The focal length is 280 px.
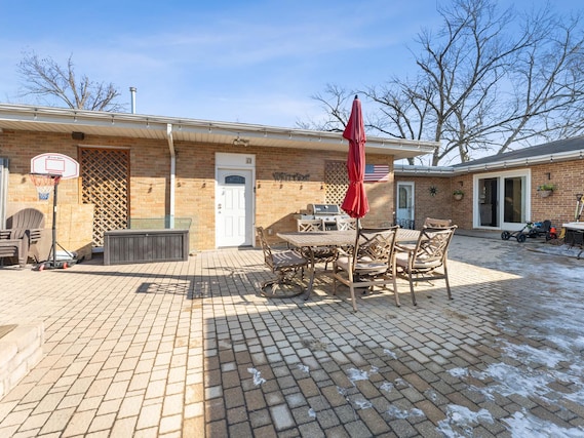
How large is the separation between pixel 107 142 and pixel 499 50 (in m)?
21.4

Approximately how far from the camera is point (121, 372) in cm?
197

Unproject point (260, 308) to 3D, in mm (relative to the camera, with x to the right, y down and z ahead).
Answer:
(-374, 1042, 3256)

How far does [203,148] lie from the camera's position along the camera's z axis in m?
7.09

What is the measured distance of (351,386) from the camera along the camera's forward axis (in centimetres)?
185

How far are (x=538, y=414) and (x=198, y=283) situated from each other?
3.87 meters

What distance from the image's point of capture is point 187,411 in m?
1.60

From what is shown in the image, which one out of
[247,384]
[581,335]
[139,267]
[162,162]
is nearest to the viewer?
[247,384]

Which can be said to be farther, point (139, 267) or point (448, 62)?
point (448, 62)

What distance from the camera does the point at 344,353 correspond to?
2269mm

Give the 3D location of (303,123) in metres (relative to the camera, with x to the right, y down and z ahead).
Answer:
(0.80, -6.92, 20.30)

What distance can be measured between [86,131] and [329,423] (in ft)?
23.6

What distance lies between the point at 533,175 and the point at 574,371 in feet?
32.1

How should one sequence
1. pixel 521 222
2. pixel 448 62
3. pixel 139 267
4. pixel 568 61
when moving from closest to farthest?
1. pixel 139 267
2. pixel 521 222
3. pixel 568 61
4. pixel 448 62

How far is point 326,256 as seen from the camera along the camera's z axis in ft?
14.9

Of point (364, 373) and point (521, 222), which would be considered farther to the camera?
point (521, 222)

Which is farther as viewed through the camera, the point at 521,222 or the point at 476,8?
the point at 476,8

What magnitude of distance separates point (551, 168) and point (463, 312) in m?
8.82

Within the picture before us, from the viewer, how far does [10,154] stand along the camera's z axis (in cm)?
577

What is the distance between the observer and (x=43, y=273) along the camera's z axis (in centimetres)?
481

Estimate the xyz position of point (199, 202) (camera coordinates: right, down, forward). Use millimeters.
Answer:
(-2370, -420, 7116)

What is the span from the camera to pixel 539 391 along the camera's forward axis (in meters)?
1.82

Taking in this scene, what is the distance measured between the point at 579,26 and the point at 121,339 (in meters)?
22.7
